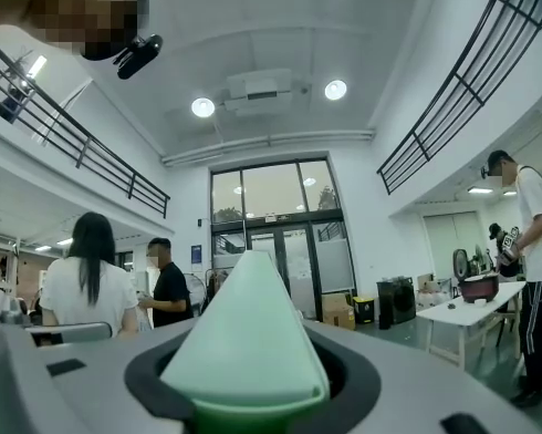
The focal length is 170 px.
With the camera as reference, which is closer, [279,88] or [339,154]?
[279,88]

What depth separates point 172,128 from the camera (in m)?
4.163

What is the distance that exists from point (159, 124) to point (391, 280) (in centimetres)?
655.0

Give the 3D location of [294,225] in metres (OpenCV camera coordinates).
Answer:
(0.564, 0.191, 3.941)

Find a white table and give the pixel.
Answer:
(464, 312)

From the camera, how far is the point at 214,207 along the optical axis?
431.3 cm

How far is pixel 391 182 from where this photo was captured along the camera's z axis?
3.580 meters

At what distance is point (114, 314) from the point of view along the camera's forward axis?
1.502 feet

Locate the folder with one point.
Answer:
[242,337]

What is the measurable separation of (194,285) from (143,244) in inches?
76.82

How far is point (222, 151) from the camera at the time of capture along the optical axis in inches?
163.73

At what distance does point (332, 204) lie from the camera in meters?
4.116

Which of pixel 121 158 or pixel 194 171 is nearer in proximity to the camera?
pixel 121 158

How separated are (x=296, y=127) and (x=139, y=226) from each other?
4.543 metres

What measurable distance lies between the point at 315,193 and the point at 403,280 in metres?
2.768

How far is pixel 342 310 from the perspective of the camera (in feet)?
8.374

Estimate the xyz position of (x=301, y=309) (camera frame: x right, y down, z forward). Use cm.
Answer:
(69.0, 199.0, 327.5)

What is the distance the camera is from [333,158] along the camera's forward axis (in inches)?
165.31
